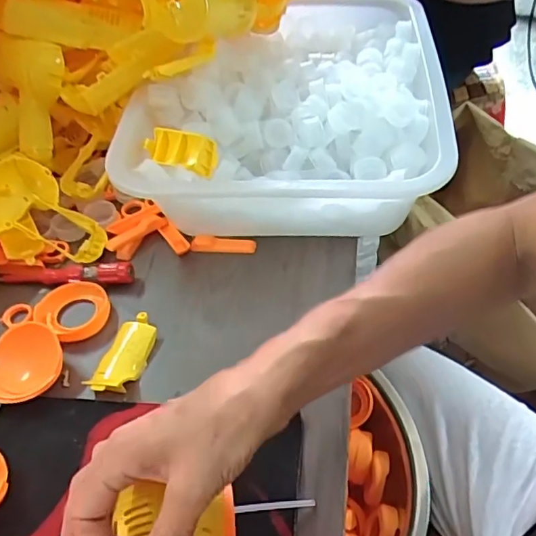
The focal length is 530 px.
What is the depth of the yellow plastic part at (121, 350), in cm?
42.1
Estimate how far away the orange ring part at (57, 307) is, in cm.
44.9
